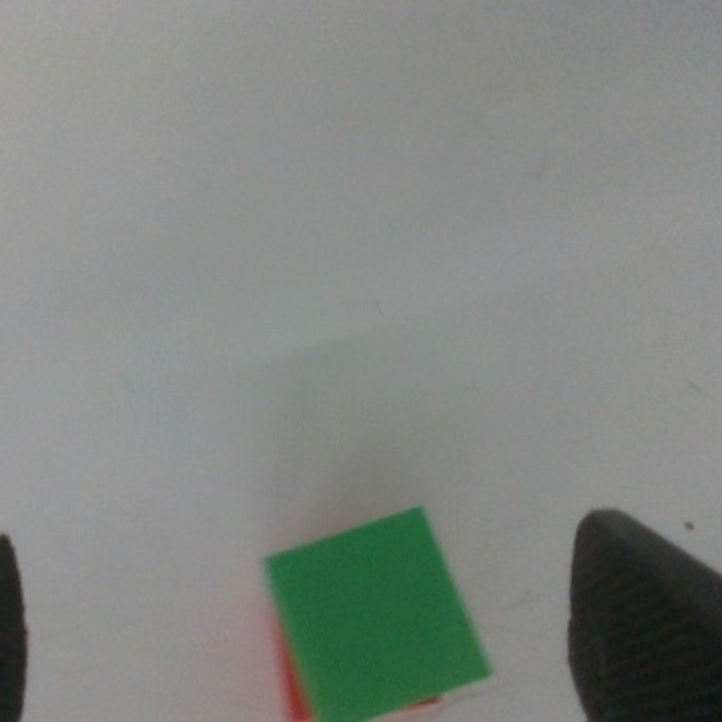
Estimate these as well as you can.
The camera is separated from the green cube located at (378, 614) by 23 centimetres.
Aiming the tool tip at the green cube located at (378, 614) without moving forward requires 2 centimetres to the right and 8 centimetres down.
